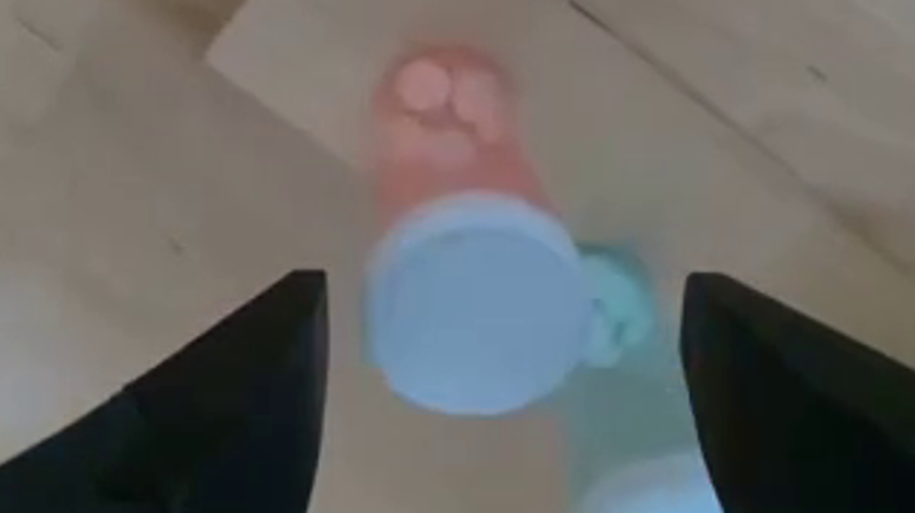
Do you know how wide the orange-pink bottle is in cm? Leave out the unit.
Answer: 2.1
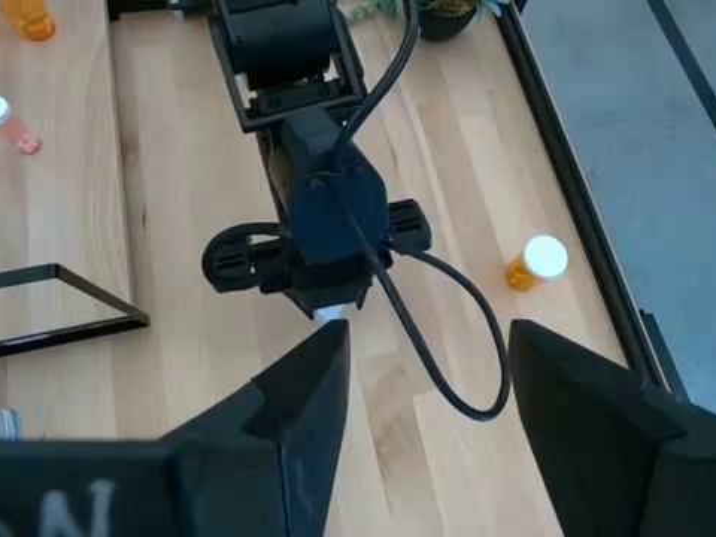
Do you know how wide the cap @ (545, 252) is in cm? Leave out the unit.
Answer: 4.5
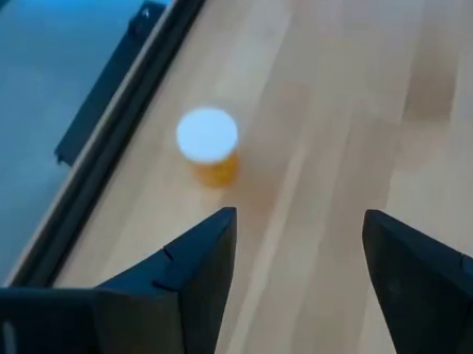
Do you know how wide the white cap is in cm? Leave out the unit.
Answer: 4.4
